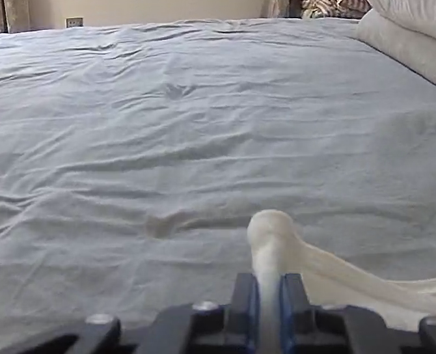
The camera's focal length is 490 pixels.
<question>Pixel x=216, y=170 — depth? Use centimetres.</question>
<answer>50.7</answer>
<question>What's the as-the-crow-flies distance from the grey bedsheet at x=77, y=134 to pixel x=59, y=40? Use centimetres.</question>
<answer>72.9</answer>
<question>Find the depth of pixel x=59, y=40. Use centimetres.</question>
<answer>122.1</answer>
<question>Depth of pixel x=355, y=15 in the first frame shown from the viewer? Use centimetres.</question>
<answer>171.9</answer>
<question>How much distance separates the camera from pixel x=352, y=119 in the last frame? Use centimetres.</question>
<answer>64.1</answer>
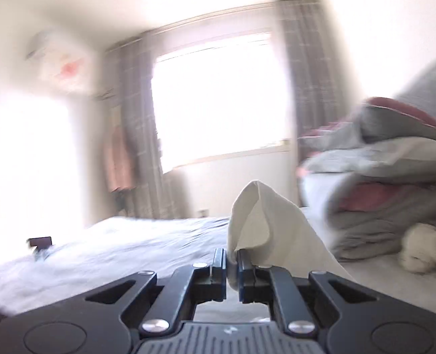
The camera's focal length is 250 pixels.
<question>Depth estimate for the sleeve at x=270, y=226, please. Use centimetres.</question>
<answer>15.9</answer>
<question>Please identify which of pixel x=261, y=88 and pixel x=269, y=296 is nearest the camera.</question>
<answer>pixel x=269, y=296</answer>
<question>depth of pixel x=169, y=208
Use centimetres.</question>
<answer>269.9</answer>
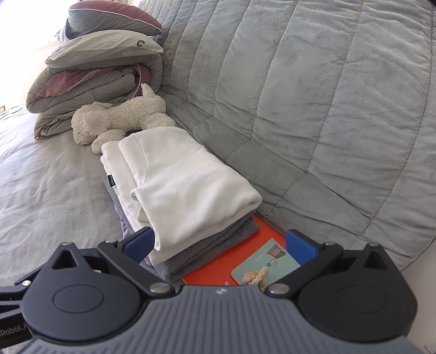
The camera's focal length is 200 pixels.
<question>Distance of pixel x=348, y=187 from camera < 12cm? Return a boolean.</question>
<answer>False</answer>
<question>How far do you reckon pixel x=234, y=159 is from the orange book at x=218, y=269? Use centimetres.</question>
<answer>21.9</answer>
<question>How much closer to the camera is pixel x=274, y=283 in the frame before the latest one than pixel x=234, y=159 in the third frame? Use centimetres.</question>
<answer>32.7</answer>
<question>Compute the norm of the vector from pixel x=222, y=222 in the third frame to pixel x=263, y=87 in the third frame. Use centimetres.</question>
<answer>26.5</answer>
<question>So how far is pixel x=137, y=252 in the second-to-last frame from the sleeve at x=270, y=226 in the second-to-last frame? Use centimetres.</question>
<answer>97.3</answer>
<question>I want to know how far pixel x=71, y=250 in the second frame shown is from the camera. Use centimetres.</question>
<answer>110.3</answer>
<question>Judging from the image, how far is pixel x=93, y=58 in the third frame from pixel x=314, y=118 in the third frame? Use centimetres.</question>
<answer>62.6</answer>
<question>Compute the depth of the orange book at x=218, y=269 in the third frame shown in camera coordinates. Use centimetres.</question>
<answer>27.2</answer>
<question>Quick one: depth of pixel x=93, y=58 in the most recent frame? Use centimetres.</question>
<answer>45.0</answer>
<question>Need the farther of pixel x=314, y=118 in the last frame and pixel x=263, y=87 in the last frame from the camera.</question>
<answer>pixel x=263, y=87 in the last frame</answer>
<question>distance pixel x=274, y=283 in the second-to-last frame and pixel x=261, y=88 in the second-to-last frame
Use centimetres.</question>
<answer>286.5</answer>
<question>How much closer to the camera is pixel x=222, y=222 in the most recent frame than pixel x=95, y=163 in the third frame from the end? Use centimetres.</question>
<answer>24.8</answer>
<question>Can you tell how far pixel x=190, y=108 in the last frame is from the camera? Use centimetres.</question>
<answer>55.4</answer>
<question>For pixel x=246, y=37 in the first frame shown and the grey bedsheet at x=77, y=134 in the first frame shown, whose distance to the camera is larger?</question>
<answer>pixel x=246, y=37 in the first frame shown</answer>
